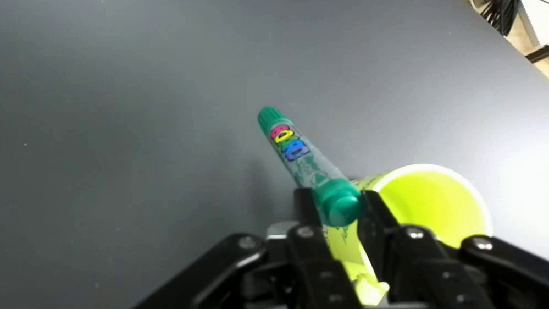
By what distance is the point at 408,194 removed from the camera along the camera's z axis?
0.319 meters

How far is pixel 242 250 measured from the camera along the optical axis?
0.114 metres

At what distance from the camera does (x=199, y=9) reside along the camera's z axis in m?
0.345

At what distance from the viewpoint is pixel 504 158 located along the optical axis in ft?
1.209

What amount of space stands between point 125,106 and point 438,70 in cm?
27.4

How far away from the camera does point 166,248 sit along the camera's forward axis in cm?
31.3

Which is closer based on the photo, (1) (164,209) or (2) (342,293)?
(2) (342,293)

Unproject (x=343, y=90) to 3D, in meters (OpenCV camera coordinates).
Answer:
(0.060, -0.055, 0.355)

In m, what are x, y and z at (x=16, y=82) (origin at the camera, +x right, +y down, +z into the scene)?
(-0.203, -0.057, 0.316)

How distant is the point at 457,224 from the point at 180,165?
0.214 m

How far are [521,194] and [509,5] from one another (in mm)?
1099

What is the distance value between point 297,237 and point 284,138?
106mm

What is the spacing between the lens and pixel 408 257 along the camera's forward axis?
11.4 cm

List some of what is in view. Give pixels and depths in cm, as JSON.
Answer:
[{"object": "small bright yellow-green cylindrical mug", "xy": [432, 204], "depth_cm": 30.4}]

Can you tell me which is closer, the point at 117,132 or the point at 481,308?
the point at 481,308

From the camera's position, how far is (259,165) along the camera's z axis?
0.333 m

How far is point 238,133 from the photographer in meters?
0.335

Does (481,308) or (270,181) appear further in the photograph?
(270,181)
